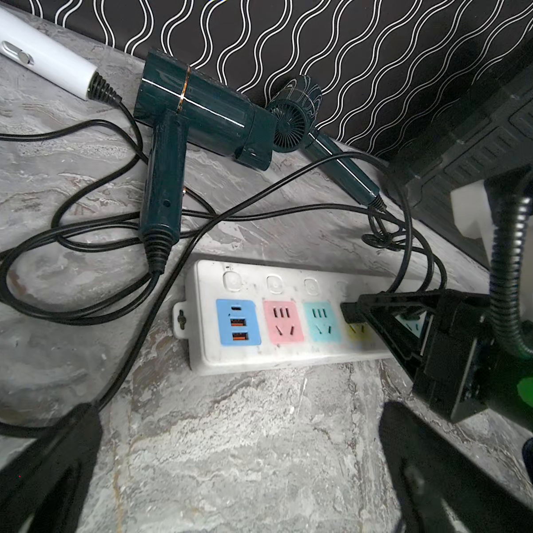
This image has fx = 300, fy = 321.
Lateral offset direction of the power strip relative to the TCP: left or right? Answer: Right.
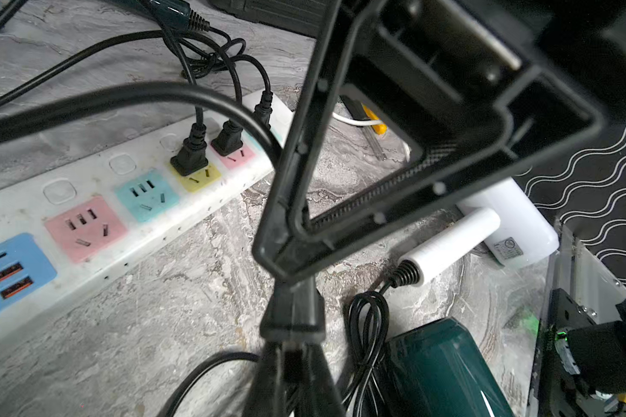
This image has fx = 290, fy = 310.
Lateral offset direction of the socket at (86, 229) relative to the TCP: left or right? Answer: Left.
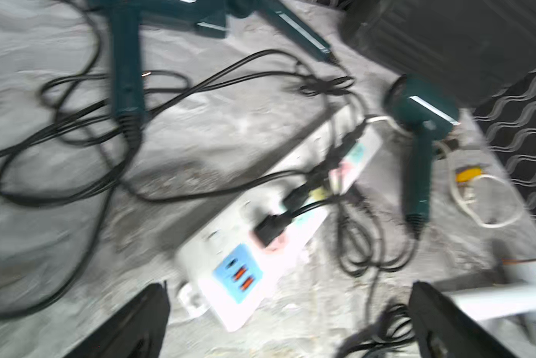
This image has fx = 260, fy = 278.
Lateral offset direction of the white power strip relative to the TCP: left or right? Answer: Left.
